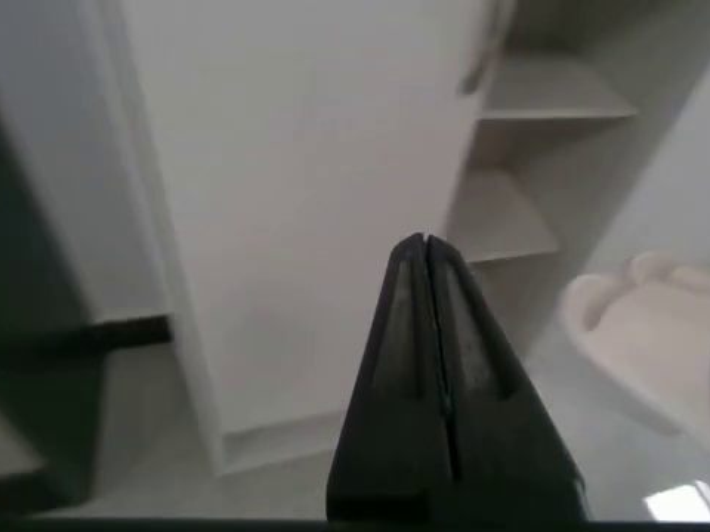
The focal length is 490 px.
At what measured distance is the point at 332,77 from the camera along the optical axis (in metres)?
0.438

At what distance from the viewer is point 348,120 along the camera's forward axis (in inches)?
18.32

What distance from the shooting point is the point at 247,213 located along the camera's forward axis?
0.509 m

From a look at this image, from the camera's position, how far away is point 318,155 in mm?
493

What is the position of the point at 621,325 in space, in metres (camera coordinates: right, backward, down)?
(0.222, -0.385, 0.050)

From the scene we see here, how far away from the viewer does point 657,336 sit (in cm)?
36.3

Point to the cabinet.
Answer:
(283, 163)

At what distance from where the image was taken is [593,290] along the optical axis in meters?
0.425

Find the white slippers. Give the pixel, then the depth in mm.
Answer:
(684, 331), 353 mm

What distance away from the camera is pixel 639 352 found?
36.4 centimetres

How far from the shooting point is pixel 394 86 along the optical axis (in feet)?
1.438

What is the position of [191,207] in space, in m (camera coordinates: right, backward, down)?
(-0.170, -0.516, -0.061)
